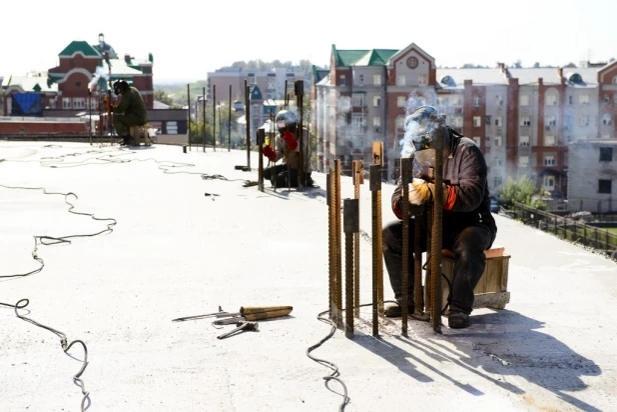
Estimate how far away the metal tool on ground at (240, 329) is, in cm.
530.5
